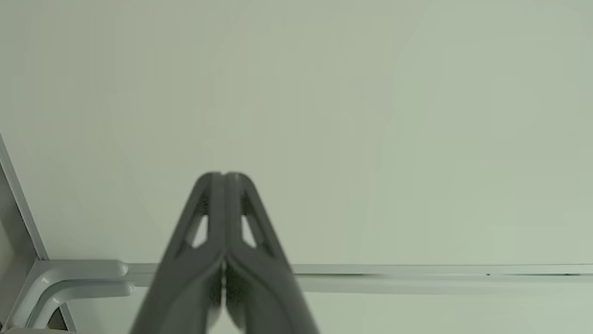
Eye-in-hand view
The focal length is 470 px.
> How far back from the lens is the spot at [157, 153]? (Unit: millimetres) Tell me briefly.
Looks like 731 mm.
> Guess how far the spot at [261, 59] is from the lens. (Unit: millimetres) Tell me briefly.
Estimated at 653 mm.
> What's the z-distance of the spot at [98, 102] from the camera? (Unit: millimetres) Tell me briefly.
About 669 mm.
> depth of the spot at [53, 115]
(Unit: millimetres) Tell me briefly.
673 mm or so.
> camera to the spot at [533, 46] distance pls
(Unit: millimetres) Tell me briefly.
661 mm from the camera.
